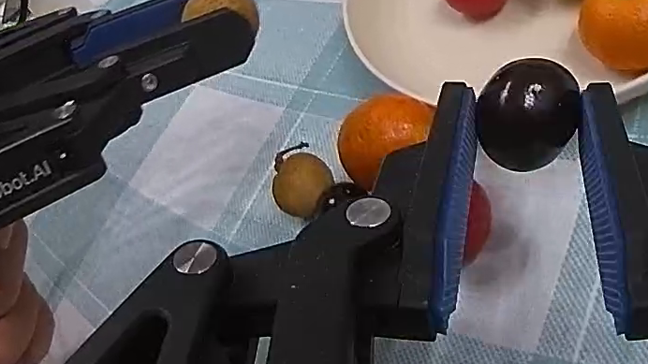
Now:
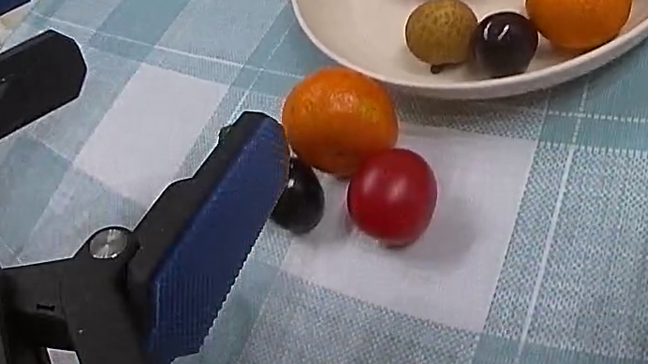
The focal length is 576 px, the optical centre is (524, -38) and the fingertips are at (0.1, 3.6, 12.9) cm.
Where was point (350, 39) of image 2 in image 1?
[403, 62]
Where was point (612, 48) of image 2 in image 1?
out of view
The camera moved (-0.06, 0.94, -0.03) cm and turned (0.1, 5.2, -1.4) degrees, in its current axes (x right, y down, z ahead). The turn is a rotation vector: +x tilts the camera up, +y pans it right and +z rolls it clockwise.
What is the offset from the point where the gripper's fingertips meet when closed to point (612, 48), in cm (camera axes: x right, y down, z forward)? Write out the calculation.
Match in image 1: out of view, so can't triangulate
Depth: about 19.9 cm
Right of the camera = (x - centre x) * depth / focal length = (612 - 524) * 19.9 / 576 = 3.0 cm
Down from the camera = (y - centre y) * depth / focal length = (48 - (-38)) * 19.9 / 576 = 3.0 cm
Offset = (right, down, depth) - fingertips = (3.0, 3.0, 19.9) - (0.1, 3.6, 12.9) = (2.9, -0.6, 7.0) cm
Would closing now pinch that exact spot? no
